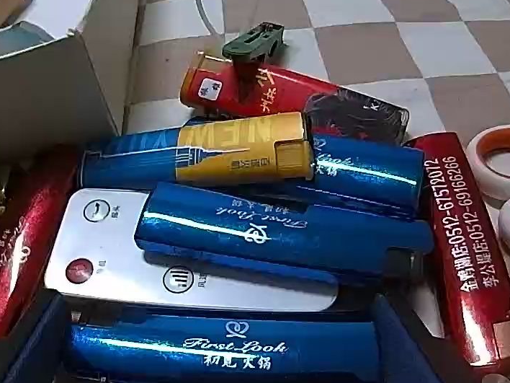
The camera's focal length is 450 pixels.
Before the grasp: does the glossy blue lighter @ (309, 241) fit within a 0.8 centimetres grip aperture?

no

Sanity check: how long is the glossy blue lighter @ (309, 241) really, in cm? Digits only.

6.9

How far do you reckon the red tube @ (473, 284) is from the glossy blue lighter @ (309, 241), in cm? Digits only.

4.5

